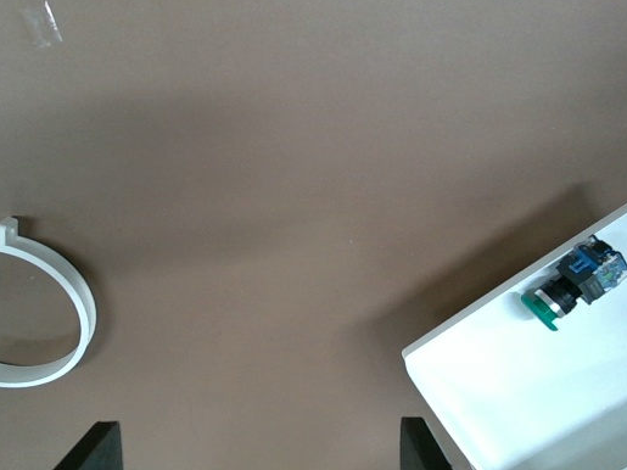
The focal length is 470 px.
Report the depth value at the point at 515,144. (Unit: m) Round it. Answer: 0.44 meters
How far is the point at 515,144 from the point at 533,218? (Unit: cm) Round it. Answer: 8 centimeters
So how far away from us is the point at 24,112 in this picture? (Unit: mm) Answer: 381 millimeters
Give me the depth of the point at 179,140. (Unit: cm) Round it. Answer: 40 centimeters
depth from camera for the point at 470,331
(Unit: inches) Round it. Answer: 17 inches
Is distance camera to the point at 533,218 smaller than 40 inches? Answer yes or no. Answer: Yes
